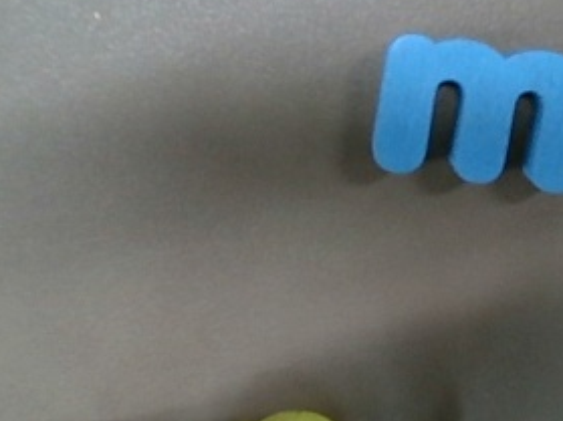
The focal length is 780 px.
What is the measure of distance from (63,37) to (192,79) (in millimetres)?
24

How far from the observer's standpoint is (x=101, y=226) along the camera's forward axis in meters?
0.14

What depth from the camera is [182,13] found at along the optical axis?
13.5 cm

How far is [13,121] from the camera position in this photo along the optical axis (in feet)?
0.46

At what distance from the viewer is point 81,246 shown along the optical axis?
14.5cm

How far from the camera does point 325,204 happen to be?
141 millimetres

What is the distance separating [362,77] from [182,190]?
0.124ft

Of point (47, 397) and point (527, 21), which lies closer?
point (527, 21)

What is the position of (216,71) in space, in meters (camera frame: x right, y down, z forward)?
(-0.011, -0.024, 0.137)

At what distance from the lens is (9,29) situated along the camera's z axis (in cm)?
13.7

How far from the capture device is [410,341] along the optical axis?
0.15m

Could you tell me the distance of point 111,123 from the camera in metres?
0.14

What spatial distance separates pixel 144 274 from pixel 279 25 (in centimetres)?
5.2

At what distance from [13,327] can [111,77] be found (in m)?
0.05

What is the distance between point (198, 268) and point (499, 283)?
0.06 metres

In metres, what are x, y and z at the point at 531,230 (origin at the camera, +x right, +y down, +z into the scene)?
(0.046, 0.004, 0.140)

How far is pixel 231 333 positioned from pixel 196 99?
44 mm

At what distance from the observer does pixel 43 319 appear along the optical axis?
14.9 cm

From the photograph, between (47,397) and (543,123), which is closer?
(543,123)

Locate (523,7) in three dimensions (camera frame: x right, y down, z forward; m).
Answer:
(0.042, -0.035, 0.131)
